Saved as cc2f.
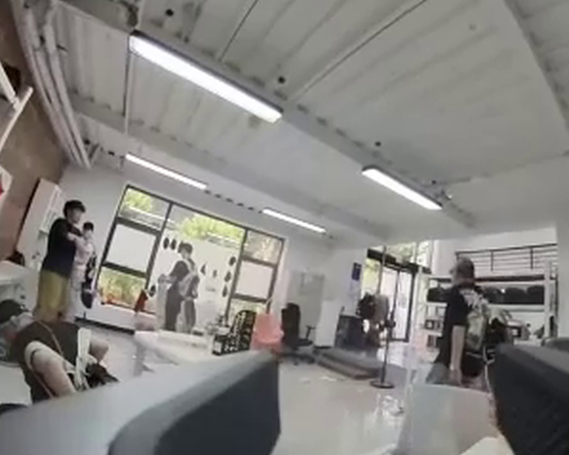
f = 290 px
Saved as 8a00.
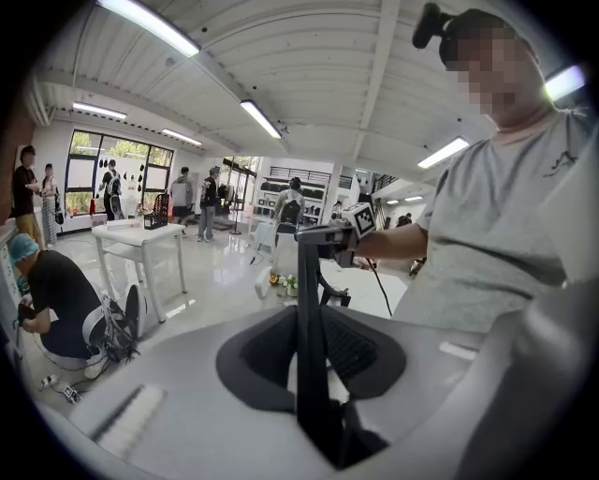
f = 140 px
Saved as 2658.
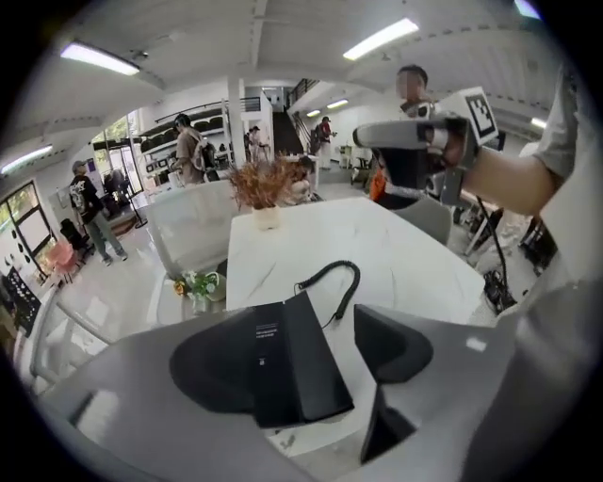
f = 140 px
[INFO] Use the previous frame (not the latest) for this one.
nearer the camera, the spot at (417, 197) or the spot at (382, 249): the spot at (382, 249)
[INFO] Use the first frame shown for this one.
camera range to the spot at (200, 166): 418 centimeters
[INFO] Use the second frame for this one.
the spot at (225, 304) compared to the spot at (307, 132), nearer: the spot at (225, 304)
